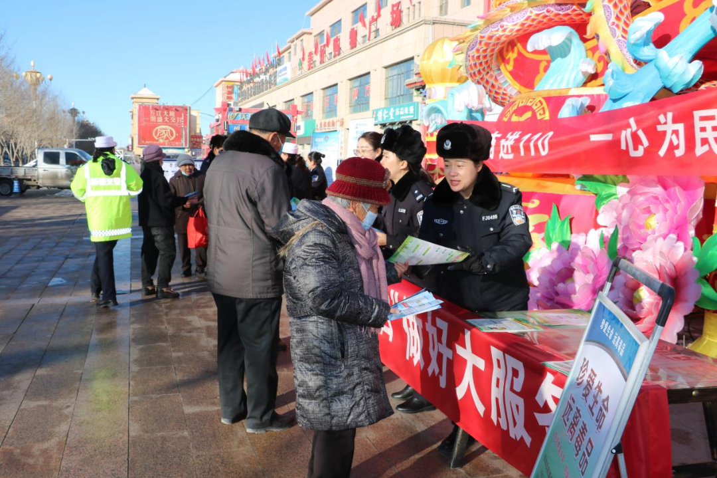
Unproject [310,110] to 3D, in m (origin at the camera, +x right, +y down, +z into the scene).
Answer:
(-2.99, -7.96, 37.25)

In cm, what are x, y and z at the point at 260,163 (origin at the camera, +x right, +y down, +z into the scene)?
(-57, -44, 350)

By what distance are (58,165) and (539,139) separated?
2528 centimetres

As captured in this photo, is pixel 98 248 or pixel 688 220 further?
pixel 98 248

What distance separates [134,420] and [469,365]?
88.4 inches

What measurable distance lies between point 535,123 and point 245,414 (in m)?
3.63

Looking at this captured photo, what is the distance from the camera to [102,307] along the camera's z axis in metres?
6.66

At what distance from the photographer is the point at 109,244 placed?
6.46m

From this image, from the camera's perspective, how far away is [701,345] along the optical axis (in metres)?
3.72

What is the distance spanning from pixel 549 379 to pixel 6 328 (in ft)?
17.9

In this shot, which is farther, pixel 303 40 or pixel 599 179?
pixel 303 40

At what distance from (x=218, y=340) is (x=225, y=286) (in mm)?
417

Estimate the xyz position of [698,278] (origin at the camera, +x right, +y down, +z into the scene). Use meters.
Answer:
(2.06, 0.24, 3.62)

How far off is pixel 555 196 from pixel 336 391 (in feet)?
14.5

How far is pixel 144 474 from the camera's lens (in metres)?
3.19

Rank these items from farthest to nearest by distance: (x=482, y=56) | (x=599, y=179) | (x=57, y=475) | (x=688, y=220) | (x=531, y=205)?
(x=482, y=56) → (x=531, y=205) → (x=599, y=179) → (x=688, y=220) → (x=57, y=475)

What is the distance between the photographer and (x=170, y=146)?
151ft

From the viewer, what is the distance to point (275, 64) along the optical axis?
1922 inches

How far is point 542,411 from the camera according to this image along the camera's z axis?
2.38 meters

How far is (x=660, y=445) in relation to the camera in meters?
1.96

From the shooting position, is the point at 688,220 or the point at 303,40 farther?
the point at 303,40

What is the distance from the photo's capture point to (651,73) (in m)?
4.86

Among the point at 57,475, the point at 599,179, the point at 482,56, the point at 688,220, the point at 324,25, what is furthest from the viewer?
the point at 324,25
